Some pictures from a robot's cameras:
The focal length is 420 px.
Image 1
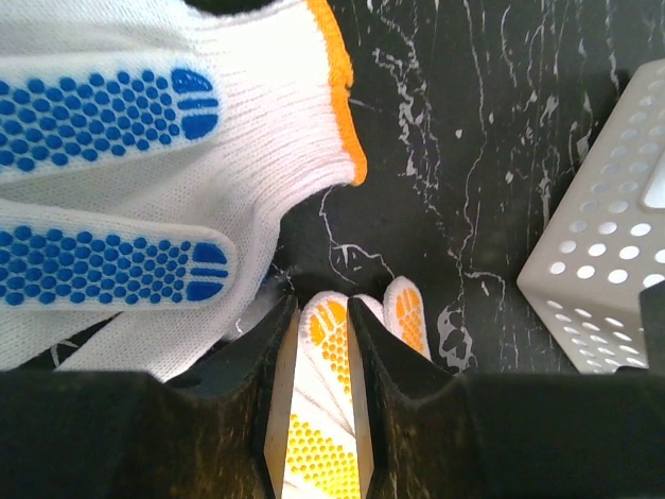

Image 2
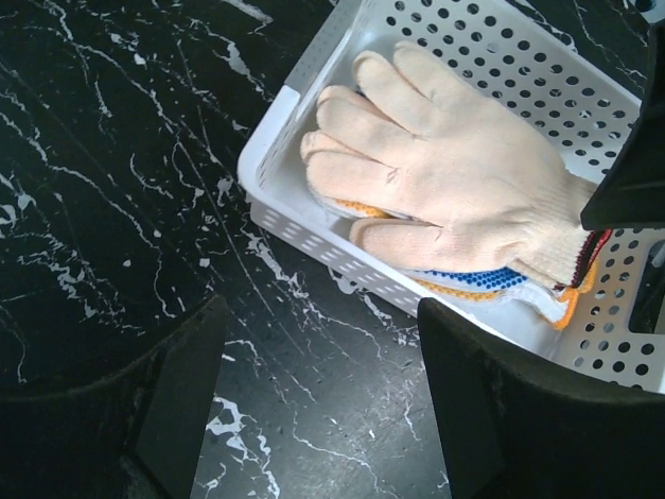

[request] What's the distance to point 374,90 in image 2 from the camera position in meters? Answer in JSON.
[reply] {"value_m": 0.278}
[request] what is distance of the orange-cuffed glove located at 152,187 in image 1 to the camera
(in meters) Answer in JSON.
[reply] {"value_m": 0.126}
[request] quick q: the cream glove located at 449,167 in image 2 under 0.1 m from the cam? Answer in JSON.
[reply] {"value": false}
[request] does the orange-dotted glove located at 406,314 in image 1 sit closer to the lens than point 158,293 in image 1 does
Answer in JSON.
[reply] {"value": false}
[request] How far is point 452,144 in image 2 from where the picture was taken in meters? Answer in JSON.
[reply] {"value_m": 0.283}
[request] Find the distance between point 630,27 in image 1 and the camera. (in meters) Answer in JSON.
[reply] {"value_m": 0.289}
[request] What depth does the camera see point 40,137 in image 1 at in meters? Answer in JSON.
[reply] {"value_m": 0.100}
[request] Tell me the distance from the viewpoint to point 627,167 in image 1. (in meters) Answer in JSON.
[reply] {"value_m": 0.243}
